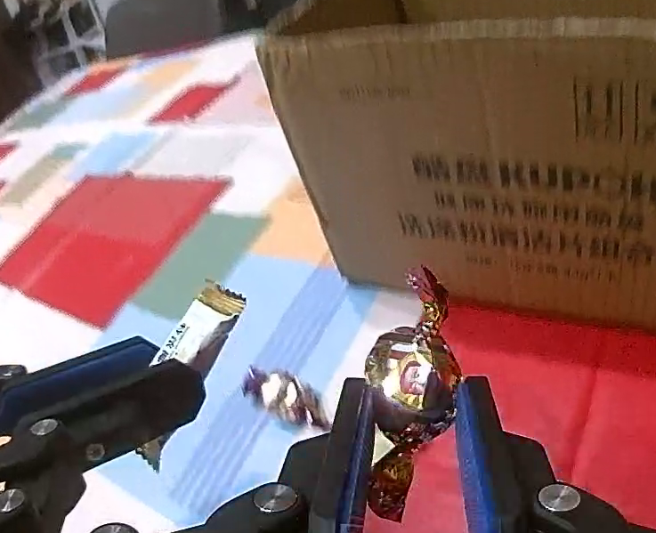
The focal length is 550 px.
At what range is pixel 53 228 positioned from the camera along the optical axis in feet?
1.726

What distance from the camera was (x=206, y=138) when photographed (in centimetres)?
55.1

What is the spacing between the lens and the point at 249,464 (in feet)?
0.845

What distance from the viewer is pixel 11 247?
53.6 centimetres

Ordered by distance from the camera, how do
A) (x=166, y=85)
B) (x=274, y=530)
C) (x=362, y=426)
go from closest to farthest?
(x=274, y=530)
(x=362, y=426)
(x=166, y=85)

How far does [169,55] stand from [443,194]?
80.7 centimetres

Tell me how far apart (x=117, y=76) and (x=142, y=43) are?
5.05 inches

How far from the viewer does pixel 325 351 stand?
0.295 meters

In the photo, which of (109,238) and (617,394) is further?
(109,238)

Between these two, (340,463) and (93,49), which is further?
(93,49)

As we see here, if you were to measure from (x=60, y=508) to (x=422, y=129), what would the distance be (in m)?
0.181

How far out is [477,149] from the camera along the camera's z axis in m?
0.205

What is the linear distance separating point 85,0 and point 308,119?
2314 mm

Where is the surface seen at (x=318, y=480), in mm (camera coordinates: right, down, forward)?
(-2, 36, 88)

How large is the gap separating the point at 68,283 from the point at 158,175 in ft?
0.482

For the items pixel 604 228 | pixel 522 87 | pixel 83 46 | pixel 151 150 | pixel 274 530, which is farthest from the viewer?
pixel 83 46

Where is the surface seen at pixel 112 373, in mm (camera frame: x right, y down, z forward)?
(-66, 32, 155)

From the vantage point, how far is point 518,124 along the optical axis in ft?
0.613

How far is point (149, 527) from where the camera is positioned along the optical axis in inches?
9.70

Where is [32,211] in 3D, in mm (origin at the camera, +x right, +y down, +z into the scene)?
(-356, -61, 587)

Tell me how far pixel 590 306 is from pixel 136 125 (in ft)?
1.971

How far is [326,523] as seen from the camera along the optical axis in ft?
0.251

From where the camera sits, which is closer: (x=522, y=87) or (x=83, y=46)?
(x=522, y=87)
